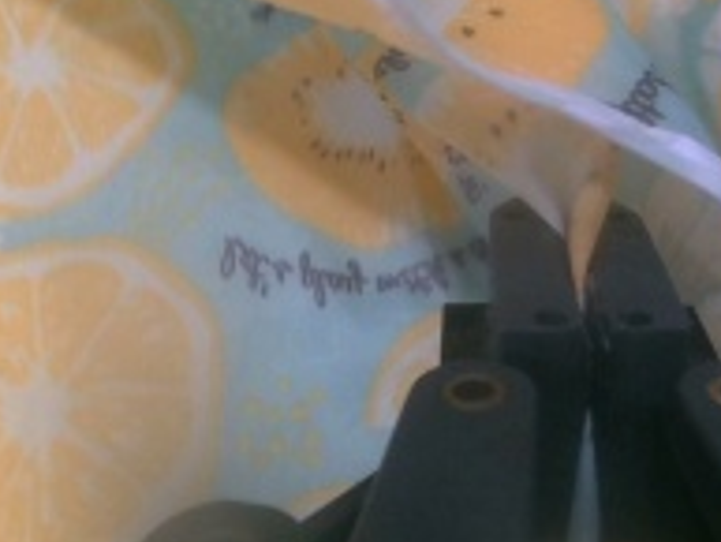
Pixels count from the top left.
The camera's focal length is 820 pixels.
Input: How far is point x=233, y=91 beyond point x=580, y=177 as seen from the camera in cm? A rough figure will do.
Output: About 2cm
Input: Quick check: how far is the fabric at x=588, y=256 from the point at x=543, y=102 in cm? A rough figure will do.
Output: About 2cm
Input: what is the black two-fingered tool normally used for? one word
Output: gripping
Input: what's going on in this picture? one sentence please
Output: a black gripper is pinching a fold of light blue cloth printed with orange and yellow fruit slices and some dark lettering.
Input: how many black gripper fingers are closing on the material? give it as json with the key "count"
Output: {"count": 2}
